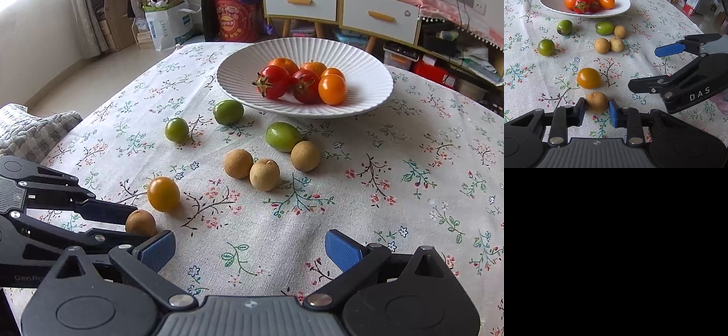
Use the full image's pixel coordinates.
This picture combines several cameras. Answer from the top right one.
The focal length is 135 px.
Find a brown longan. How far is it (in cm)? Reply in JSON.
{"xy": [597, 102], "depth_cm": 14.3}
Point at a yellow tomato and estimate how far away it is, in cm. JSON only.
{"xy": [589, 78], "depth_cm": 16.6}
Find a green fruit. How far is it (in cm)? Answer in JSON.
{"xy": [604, 28], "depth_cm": 23.7}
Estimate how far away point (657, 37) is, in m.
0.290
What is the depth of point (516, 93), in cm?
15.7
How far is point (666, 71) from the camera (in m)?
0.227
